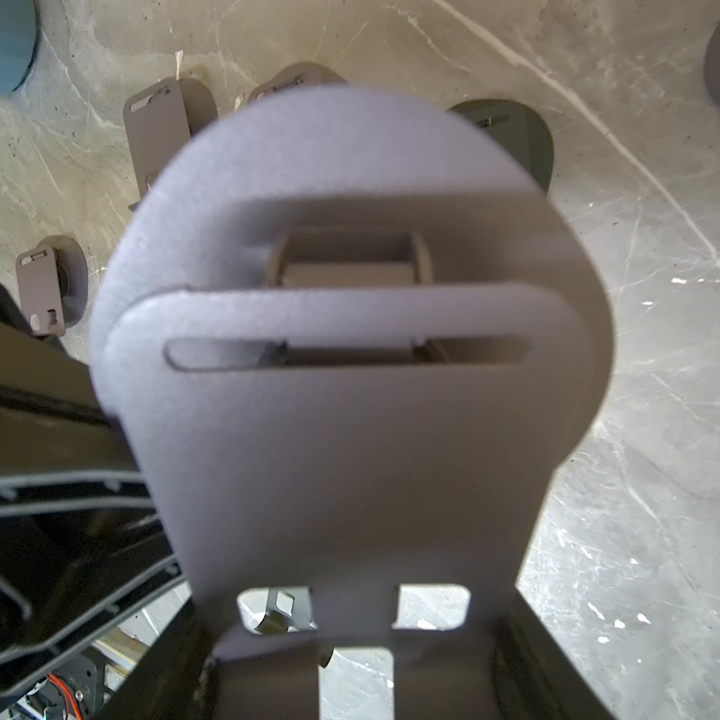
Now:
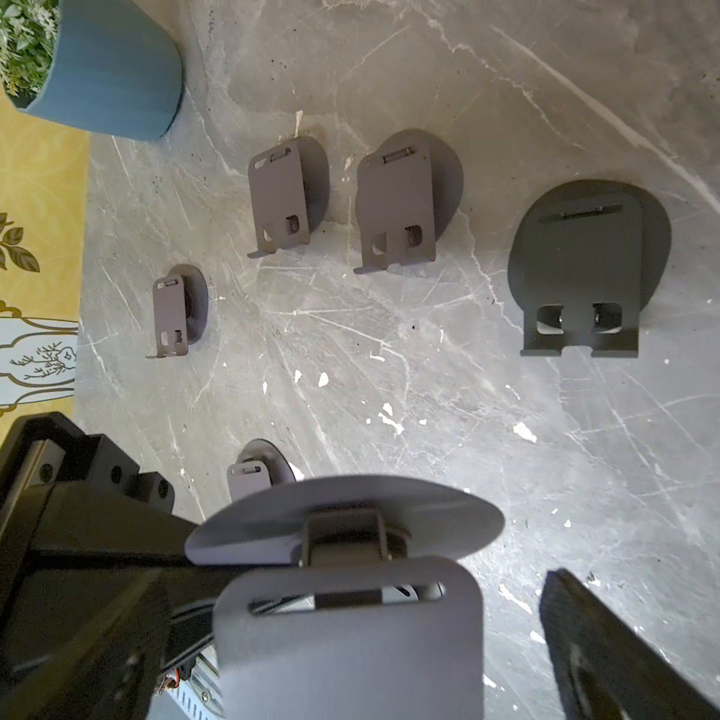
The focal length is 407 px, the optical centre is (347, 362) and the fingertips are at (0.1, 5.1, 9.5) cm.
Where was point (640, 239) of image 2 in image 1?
[528, 141]
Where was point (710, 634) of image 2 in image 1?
[622, 521]
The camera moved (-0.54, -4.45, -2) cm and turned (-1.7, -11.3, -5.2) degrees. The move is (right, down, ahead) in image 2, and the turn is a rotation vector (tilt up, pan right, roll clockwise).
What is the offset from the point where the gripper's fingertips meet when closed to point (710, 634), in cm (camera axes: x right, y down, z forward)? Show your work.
Match in image 1: (622, 521)
Lens distortion: small, but non-square pixels can throw off triangulation
Depth ≈ 22.2 cm
Right of the camera ≈ 19.8 cm
Down from the camera ≈ 13.9 cm
From the fingertips = (right, down, depth) - fingertips = (19.8, 13.9, 22.2) - (0.1, 5.1, 9.5) = (19.7, 8.8, 12.7) cm
Would closing now pinch that exact spot? no
